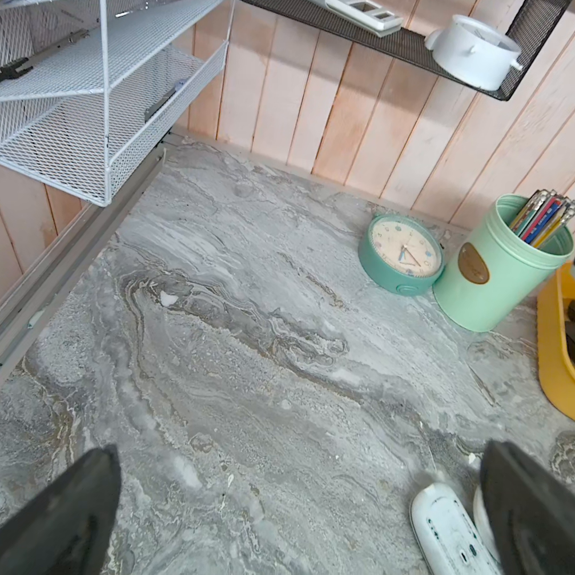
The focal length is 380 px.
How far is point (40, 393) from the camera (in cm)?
35.8
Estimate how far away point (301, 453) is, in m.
0.379
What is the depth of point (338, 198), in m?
0.645
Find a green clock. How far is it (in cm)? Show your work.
Location: (399, 248)
Endpoints: (365, 233), (438, 277)
Apparent size = sqrt((438 - 365)^2 + (277 - 233)^2) = 85 px
Physical size ≈ 11.4 cm
Distance = focal length * physical size / apparent size = 380 * 11.4 / 85 = 51.0 cm
